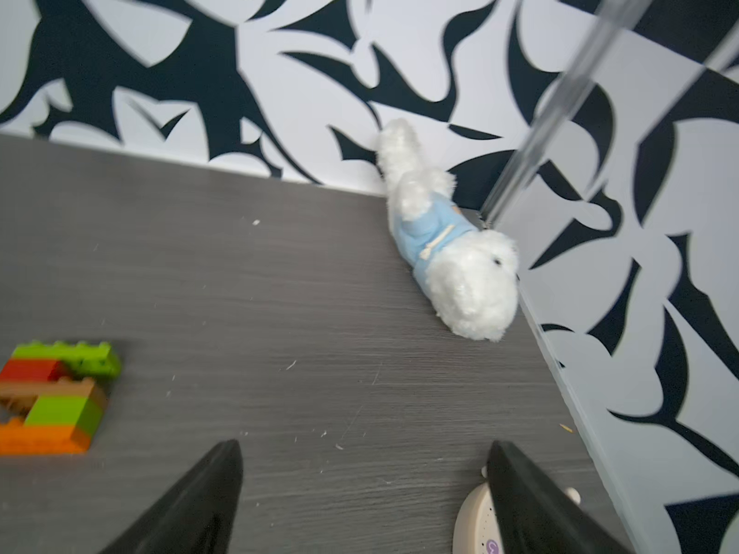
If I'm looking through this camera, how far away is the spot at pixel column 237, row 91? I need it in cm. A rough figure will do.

45 centimeters

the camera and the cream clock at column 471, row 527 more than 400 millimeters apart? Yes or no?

no

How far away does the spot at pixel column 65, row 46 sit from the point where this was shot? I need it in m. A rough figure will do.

0.40 meters

